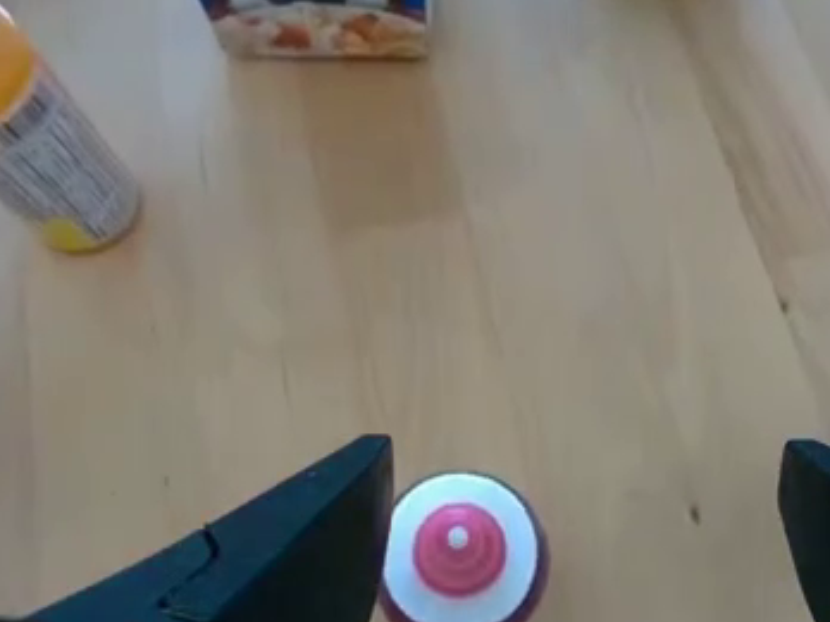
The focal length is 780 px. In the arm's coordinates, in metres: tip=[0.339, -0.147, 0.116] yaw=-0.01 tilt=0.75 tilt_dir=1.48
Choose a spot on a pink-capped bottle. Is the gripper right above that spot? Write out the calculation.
Pink-capped bottle: pixel (456, 563)
Where the gripper would land: (518, 569)
Offset right in the picture ≈ -0.018 m
Offset up in the picture ≈ -0.010 m
Picture right, in the arm's axes = (cos(yaw), sin(yaw)) = (cos(-0.01), sin(-0.01)) = (1.000, -0.010)
Picture up, in the arm's axes = (-sin(yaw), cos(yaw)) = (0.010, 1.000)
Move = offset right · picture right + offset up · picture up = -0.018 · (1.000, -0.010) + (-0.010) · (0.010, 1.000) = (-0.018, -0.010) m
Target = tip + move = (0.339, -0.147) + (-0.018, -0.010) = (0.321, -0.157) m
Length of the move = √((-0.018)² + (-0.010)²) = 0.021 m
Lined up (within 0.02 m)? 0.021 ≥ 0.02, so no
